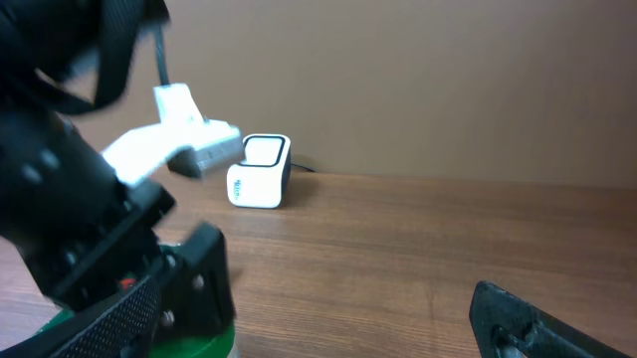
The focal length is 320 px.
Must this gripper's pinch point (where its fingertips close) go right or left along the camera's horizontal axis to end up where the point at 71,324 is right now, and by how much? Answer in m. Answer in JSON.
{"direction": "left", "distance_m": 0.049}

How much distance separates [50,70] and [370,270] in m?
0.346

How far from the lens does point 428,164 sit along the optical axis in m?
0.608

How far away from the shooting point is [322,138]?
0.623 m

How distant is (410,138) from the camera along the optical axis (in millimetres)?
594

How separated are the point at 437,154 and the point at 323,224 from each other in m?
0.268

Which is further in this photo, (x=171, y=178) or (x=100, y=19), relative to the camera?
(x=171, y=178)

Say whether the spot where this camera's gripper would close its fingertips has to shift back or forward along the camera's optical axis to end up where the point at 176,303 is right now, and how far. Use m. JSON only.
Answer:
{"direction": "forward", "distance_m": 0.056}

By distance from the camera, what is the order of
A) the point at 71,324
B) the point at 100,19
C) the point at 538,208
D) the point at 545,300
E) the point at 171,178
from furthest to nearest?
the point at 171,178 → the point at 538,208 → the point at 545,300 → the point at 100,19 → the point at 71,324

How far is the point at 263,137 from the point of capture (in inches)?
22.63

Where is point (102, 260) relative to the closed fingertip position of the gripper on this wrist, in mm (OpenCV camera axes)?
(-92, 1, 44)

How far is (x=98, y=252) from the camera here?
0.465 feet

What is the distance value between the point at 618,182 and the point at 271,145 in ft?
2.011

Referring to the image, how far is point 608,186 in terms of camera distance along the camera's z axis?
568 mm

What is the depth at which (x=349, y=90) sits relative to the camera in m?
0.576

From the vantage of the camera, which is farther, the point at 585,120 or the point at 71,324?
the point at 585,120

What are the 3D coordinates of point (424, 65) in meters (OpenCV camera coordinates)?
(0.182, -0.188, 0.537)

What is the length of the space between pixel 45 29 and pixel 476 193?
58.8cm

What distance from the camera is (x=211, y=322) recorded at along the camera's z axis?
18.1cm

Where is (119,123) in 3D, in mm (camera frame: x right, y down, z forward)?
(-419, -116, 687)

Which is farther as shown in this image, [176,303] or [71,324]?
[176,303]

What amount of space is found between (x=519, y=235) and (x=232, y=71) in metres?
0.539

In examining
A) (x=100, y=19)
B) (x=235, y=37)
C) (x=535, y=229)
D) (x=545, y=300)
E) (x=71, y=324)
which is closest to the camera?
(x=71, y=324)

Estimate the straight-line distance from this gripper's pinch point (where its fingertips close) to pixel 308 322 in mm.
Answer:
247

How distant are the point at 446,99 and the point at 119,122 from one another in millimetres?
658

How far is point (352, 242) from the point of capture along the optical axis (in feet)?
1.440

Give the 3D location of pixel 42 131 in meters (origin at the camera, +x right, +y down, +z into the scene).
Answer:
(-0.114, -0.019, 0.133)
